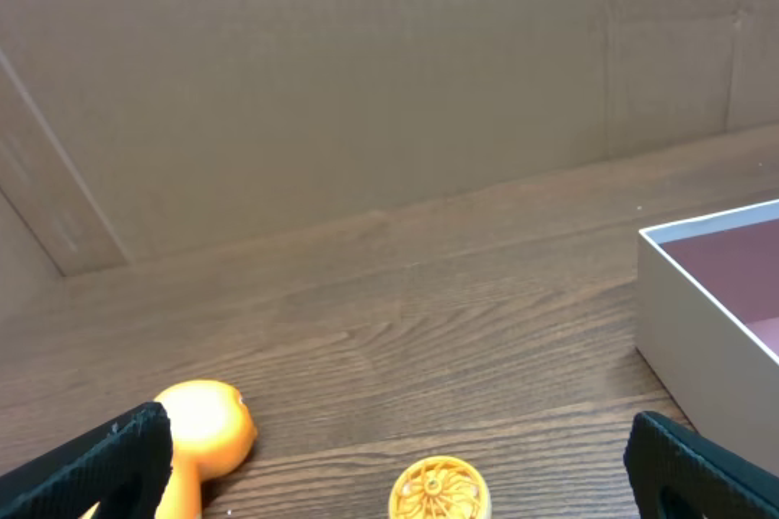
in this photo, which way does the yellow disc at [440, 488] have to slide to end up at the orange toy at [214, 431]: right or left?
left

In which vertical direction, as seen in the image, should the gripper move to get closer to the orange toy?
down

